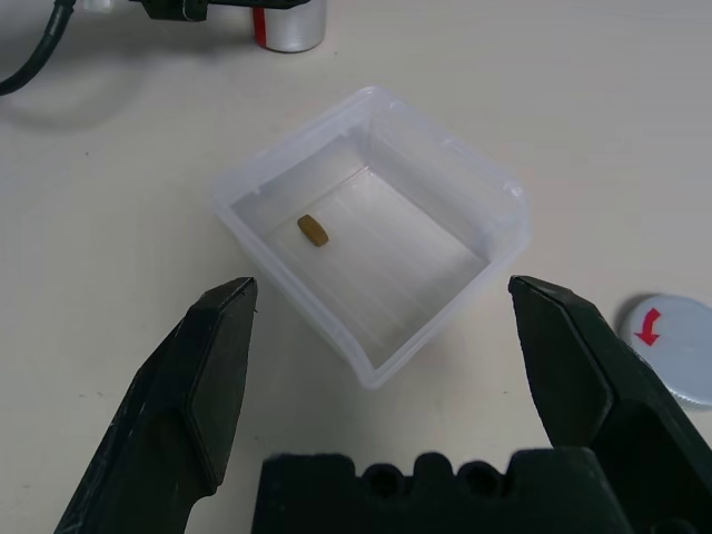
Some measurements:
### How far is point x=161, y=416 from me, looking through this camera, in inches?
The camera is 3.1 inches from point x=161, y=416.

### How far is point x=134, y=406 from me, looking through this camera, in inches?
The camera is 3.1 inches from point x=134, y=406.

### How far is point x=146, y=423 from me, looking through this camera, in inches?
The camera is 2.9 inches from point x=146, y=423.

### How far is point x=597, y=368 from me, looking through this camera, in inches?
The camera is 3.2 inches from point x=597, y=368.

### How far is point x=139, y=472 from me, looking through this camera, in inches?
The camera is 2.8 inches from point x=139, y=472.

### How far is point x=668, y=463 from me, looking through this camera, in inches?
The camera is 2.7 inches from point x=668, y=463.

